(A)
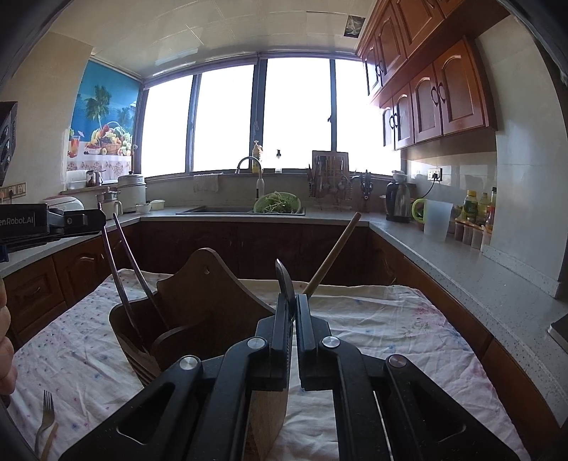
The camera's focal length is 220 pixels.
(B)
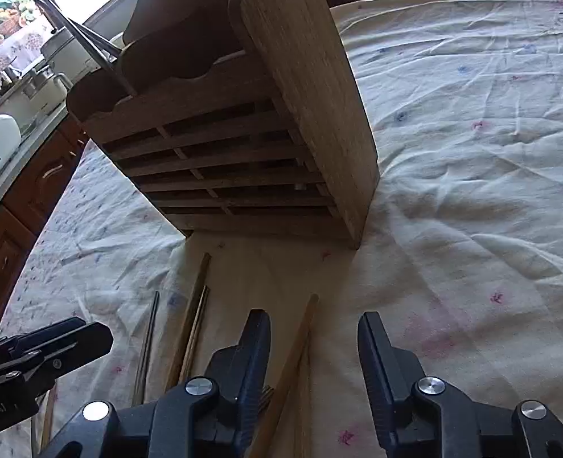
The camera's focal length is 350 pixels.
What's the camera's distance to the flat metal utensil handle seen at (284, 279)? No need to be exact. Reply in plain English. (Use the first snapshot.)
Roughly 121mm.
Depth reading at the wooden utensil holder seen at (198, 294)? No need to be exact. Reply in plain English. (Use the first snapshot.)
Approximately 164mm.
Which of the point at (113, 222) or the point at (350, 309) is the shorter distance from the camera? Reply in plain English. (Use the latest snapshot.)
The point at (350, 309) is closer to the camera.
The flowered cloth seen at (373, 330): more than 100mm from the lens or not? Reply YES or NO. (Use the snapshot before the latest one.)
YES.
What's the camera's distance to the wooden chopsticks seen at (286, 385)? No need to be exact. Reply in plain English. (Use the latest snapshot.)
Maybe 150mm.
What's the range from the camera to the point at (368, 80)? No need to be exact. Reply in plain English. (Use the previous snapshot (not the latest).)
The depth is 1319mm.
